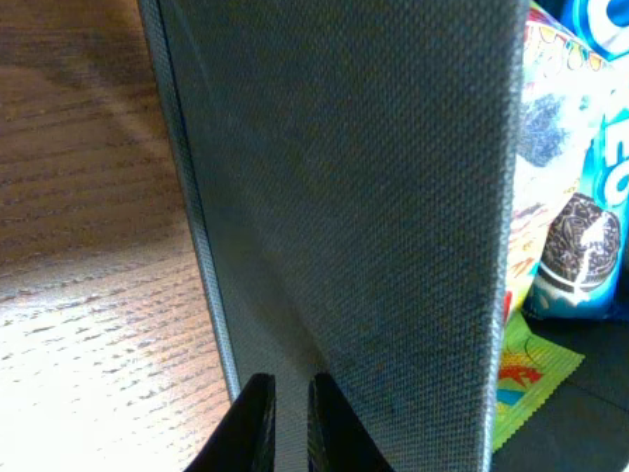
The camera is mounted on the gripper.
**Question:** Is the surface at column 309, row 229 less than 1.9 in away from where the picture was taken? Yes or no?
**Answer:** no

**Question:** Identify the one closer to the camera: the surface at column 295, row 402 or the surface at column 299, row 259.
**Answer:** the surface at column 299, row 259

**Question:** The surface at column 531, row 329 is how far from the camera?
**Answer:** 8.2 in

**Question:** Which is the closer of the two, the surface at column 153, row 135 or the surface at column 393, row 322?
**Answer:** the surface at column 393, row 322

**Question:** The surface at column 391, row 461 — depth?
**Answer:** 3.4 in

